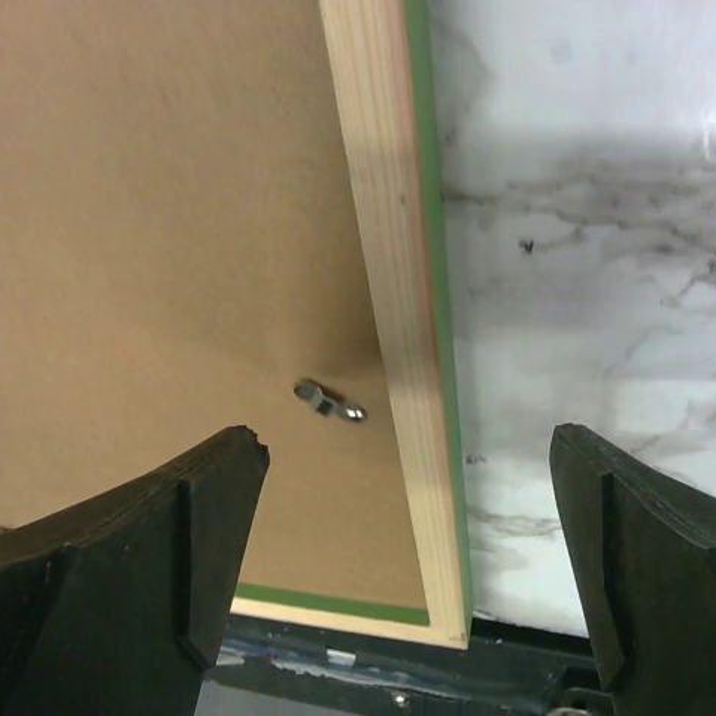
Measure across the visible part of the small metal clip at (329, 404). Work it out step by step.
Actual size ≈ 2.2 cm
Opposite edges: (296, 386), (360, 421)
Size in pixels = √((360 - 296)² + (421 - 386)²) = 73 px
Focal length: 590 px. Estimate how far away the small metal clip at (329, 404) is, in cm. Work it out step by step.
Depth = focal length · actual size / size in pixels = 590 · 2.2 / 73 = 17.8 cm
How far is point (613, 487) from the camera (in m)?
0.102
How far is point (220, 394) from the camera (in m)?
0.186
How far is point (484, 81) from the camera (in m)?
0.121
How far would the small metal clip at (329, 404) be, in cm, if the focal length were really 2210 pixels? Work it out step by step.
Depth = focal length · actual size / size in pixels = 2210 · 2.2 / 73 = 66.6 cm
